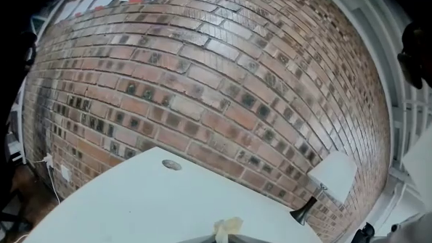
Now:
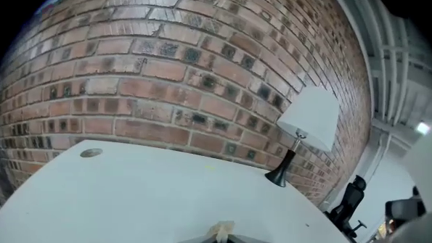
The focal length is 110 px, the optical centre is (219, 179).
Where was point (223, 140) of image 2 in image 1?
[265, 179]
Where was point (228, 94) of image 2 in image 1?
[279, 147]
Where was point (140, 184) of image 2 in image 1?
[224, 206]
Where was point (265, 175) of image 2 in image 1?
[290, 212]
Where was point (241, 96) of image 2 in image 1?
[287, 150]
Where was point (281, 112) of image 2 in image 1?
[312, 165]
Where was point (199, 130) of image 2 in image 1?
[251, 169]
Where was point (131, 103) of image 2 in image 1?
[209, 133]
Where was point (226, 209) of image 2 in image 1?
[273, 234]
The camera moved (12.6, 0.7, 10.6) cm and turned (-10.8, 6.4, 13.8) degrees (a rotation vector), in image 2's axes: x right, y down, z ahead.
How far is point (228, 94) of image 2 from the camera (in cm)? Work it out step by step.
Same point in image 1: (279, 147)
Lens distortion: too large to triangulate
Depth ≈ 29.4 cm
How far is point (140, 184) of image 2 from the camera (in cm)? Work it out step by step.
Same point in image 1: (224, 206)
Lens distortion: too large to triangulate
Depth ≈ 16.3 cm
